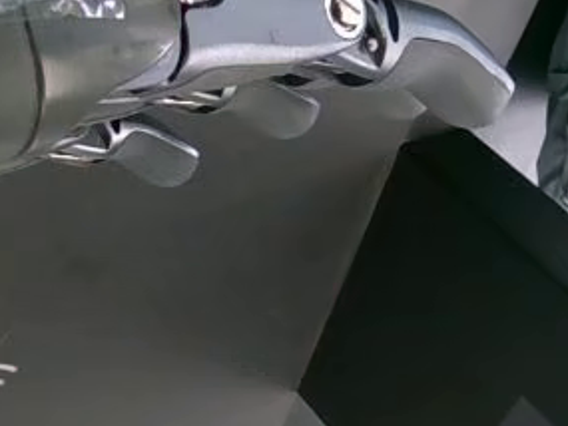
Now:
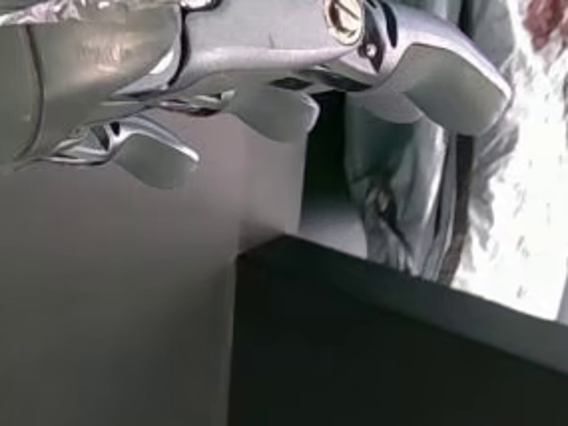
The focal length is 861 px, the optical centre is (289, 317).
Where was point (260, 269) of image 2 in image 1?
[418, 165]
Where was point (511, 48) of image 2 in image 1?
out of view
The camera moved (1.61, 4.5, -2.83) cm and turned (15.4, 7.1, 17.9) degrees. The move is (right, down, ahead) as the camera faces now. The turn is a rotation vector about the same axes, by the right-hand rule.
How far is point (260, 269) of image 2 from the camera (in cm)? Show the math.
Match in image 1: (418, 165)
Lens distortion: small
Corrected for the turn = (418, 165) rotated by (-15.4, -7.1, -17.9) degrees = (294, 380)
Shift in y = 380 - 269 = 111 px
Pixels from centre = 380 - 317 = 63 px
Depth = (focal length * move down - pixels from centre * move ahead) / shift = (861 * 4.5 - 63 * (-2.83)) / 111 = (3874.5 - (-178.29)) / 111 = 4052.79 / 111 = 36.5 cm
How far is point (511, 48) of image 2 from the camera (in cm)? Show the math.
Match in image 1: out of view, so can't triangulate
Estimated depth ≈ 41.8 cm
